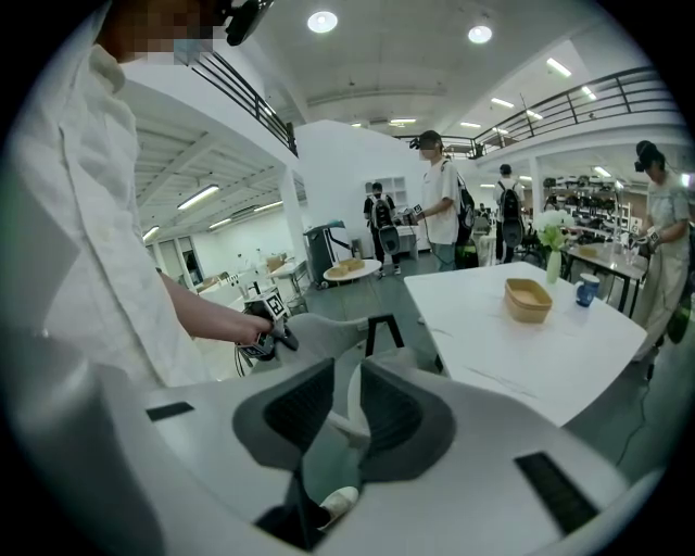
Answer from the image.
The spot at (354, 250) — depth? 332.8 centimetres from the camera.
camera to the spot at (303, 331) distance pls Somewhere near 54.2 centimetres.
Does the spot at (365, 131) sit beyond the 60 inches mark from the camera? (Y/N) Y
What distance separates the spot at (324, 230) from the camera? The spot at (324, 230) sits about 258.3 centimetres away.
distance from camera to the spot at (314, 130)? The spot at (314, 130) sits about 300.9 centimetres away.
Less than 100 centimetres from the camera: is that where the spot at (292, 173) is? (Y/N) N
